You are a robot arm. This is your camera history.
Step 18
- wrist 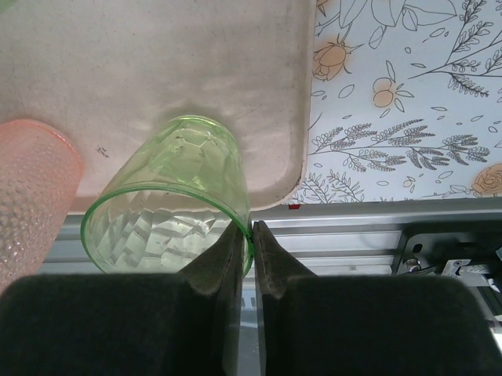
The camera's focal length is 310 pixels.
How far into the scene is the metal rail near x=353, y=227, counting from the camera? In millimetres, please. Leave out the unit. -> 237
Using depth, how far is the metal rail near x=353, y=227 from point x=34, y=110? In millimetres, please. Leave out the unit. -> 227
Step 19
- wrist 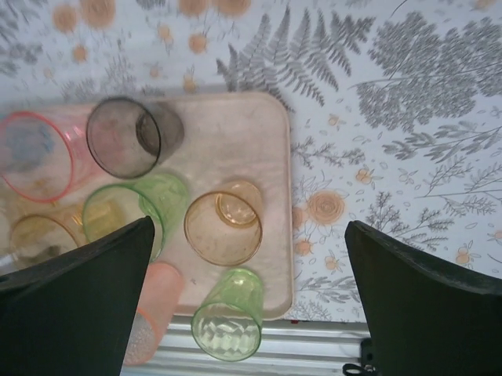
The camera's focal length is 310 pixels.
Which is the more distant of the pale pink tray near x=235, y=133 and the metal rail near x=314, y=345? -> metal rail
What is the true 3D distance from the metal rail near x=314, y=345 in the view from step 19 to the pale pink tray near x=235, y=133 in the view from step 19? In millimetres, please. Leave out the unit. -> 284
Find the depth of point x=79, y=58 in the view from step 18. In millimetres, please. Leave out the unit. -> 159
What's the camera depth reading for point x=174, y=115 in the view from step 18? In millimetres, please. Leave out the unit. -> 178
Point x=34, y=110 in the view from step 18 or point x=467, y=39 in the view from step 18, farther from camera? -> point x=34, y=110 in the view from step 18
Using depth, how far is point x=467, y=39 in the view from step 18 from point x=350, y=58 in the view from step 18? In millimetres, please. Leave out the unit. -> 56
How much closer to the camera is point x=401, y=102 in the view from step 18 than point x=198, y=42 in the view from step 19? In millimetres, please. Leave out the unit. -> 146
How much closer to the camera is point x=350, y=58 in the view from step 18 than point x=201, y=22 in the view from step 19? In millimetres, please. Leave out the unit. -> 154
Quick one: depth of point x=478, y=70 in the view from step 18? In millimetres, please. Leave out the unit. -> 159
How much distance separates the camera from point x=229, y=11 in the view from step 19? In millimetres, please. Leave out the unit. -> 305
